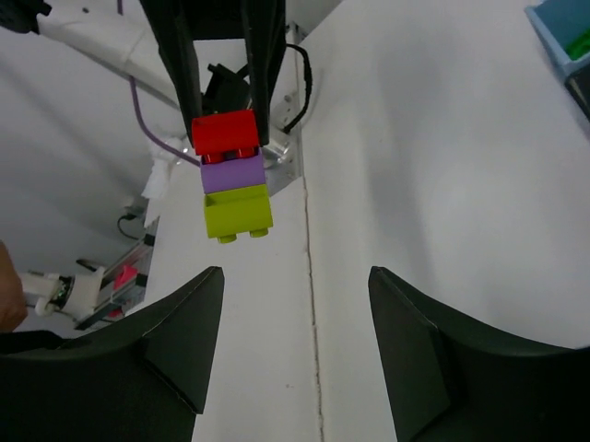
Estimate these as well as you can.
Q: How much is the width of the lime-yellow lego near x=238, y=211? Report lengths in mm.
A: 31
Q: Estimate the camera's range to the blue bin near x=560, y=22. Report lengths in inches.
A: 11.5
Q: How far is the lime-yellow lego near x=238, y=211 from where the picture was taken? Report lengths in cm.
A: 17.4
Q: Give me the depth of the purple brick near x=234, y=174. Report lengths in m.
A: 0.181
